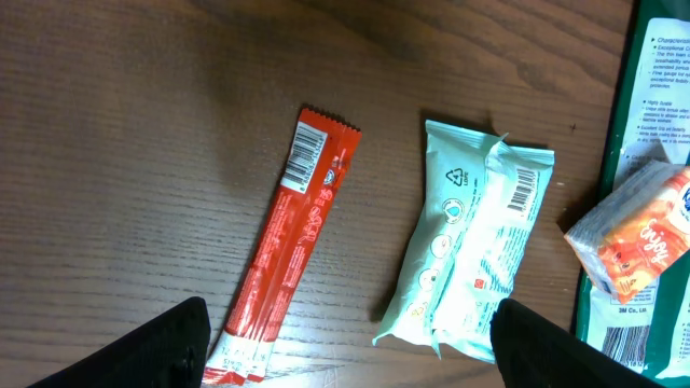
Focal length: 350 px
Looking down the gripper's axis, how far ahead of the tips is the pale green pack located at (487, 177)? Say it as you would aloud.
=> four inches
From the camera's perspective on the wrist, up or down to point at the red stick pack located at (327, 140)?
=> up
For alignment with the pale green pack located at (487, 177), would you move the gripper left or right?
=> right
